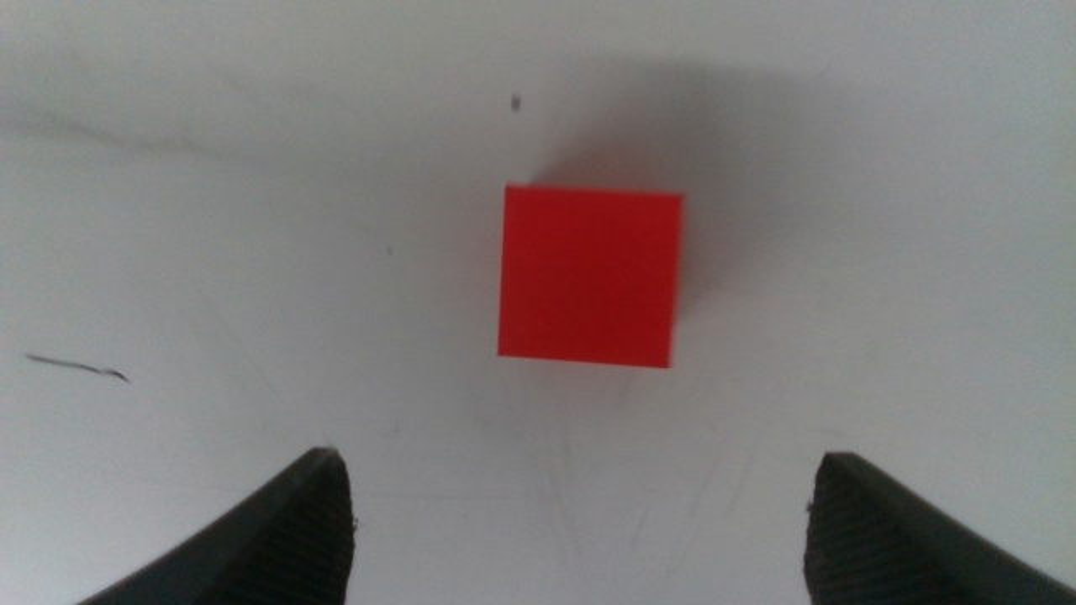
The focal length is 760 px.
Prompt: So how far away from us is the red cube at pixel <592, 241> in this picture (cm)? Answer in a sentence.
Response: The red cube at pixel <592, 241> appears at a camera distance of 21 cm.

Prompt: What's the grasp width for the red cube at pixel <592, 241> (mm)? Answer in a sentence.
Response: The breadth of the red cube at pixel <592, 241> is about 49 mm.

